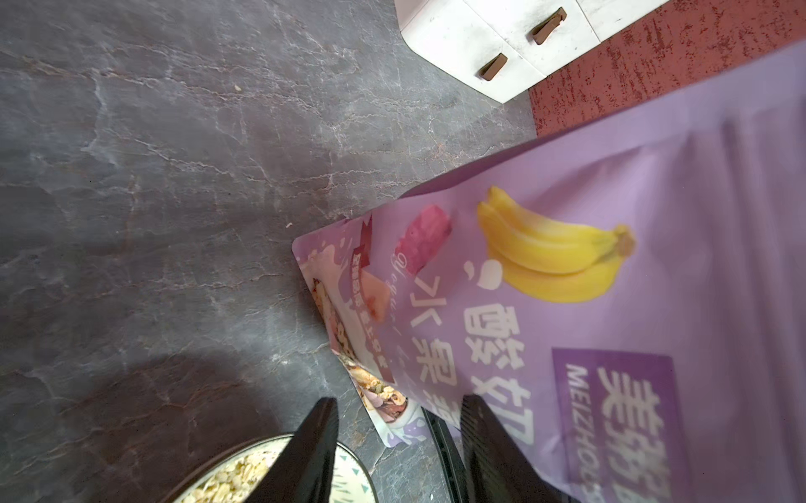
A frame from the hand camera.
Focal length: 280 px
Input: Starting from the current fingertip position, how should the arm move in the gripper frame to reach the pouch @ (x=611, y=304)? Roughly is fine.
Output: 5 cm to the right / 5 cm up / 1 cm back
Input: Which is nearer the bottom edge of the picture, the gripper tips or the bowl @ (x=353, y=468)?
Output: the bowl @ (x=353, y=468)
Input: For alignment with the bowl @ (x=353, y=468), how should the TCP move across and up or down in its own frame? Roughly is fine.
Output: 2 cm to the left / 7 cm down
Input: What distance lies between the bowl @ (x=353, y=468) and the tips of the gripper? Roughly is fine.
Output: approximately 8 cm
